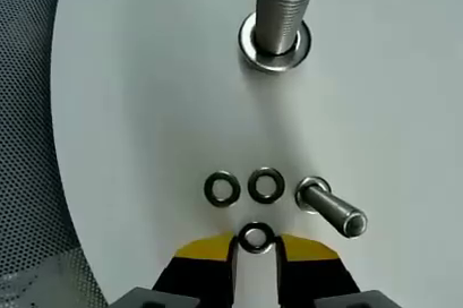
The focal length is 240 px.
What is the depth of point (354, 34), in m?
0.13
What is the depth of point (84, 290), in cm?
12.7
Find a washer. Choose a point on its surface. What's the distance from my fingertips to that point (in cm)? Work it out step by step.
Where the fingertips would meet: pixel (264, 229), depth: about 12.8 cm
Washer: pixel (267, 171), depth: about 12.8 cm
Forward = object depth - fingertip depth = 12.8 - 12.8 = 0.0 cm
Right of the fingertips: about 0.1 cm
Down from the fingertips: about -3.4 cm
Straight-line distance = sqrt(forward^2 + right^2 + down^2) = sqrt(0.0^2 + 0.1^2 + (-3.4)^2) = 3.4 cm
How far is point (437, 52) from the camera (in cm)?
13.0
